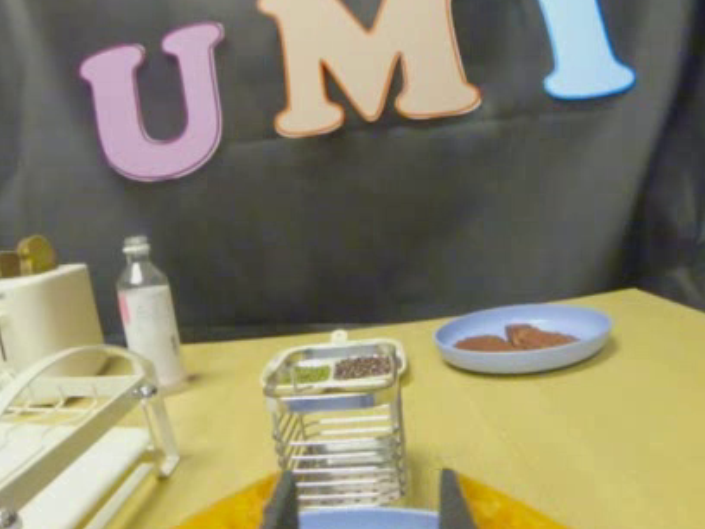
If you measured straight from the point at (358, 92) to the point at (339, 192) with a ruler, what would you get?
Around 0.205 metres.
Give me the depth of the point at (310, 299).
Around 1.017 metres.
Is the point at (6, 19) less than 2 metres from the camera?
Yep.
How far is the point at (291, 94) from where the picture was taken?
Around 0.957 metres.
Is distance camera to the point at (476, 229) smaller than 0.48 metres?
Nope.
